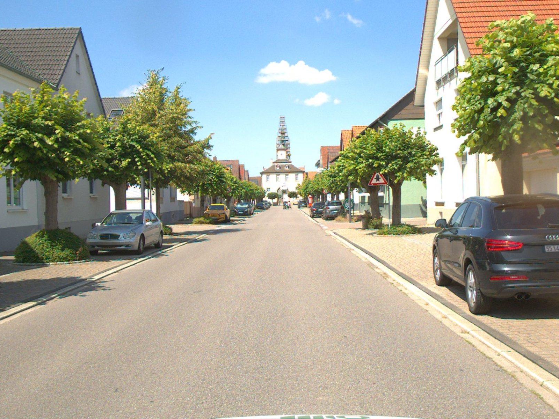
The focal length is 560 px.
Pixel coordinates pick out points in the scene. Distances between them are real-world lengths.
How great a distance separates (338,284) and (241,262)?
187 inches

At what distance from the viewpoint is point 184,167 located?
28607 millimetres

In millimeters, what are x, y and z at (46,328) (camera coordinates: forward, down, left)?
(7660, 1519, 3115)

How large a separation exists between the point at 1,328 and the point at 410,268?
28.3ft

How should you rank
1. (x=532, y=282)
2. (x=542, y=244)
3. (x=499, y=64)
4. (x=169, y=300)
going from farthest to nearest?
(x=499, y=64) → (x=169, y=300) → (x=542, y=244) → (x=532, y=282)

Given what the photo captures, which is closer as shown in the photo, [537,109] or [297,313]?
[297,313]

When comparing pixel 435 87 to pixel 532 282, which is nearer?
pixel 532 282

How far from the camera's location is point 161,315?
8.14m

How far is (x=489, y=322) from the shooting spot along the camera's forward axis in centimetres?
720

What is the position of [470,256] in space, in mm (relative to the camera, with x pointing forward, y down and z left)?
(8069, 652, -2759)

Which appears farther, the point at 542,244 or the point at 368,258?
the point at 368,258

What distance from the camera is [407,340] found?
21.2 ft

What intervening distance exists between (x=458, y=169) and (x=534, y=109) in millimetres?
16919

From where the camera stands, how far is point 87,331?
747cm

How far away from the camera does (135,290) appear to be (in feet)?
35.7

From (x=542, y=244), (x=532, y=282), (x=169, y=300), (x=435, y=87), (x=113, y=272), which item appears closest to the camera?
(x=532, y=282)

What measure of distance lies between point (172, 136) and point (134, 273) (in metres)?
16.7

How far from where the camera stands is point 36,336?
7.39 metres

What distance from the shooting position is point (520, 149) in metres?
11.5

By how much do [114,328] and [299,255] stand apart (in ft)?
31.9

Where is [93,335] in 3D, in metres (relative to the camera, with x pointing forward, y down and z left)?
(7.05, 1.48, 2.29)

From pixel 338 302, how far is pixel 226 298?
74.2 inches

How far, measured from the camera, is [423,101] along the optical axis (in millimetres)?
31793
